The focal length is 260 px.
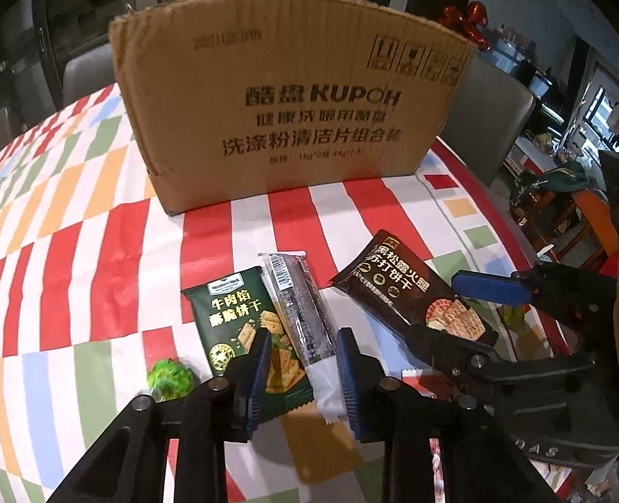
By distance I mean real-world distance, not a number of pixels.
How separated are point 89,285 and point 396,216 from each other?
24.9 cm

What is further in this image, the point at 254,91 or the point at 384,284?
the point at 384,284

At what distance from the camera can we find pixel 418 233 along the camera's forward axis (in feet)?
0.66

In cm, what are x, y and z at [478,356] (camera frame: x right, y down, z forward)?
(7.4, 4.4, 8.9)

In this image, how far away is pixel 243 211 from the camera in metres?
0.19

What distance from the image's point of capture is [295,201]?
202 mm

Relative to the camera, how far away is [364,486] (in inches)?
3.92

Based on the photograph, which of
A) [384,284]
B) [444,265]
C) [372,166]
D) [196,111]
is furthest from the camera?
[372,166]

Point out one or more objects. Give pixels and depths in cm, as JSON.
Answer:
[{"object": "checkered tabletop", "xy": [94, 277], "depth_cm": 14.5}, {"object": "long dark snack bar", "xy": [302, 315], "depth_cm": 13.2}, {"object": "green cracker packet", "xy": [238, 324], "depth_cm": 13.4}, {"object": "dark brown cracker packet", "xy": [408, 289], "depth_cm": 15.4}, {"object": "green-wrapped candy", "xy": [169, 377], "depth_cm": 10.6}, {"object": "large cardboard box", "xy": [289, 103], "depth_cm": 13.6}]

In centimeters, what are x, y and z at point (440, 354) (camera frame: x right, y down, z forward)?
(6.3, 4.8, 10.7)

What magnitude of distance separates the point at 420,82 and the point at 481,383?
181 millimetres

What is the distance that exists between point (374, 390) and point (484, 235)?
0.21 m

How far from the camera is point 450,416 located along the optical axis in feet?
0.20

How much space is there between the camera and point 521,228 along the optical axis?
0.31m

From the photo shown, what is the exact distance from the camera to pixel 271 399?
0.12 m

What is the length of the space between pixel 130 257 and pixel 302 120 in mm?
152

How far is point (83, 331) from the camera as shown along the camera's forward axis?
0.12m

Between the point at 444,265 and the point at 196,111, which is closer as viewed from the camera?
the point at 196,111
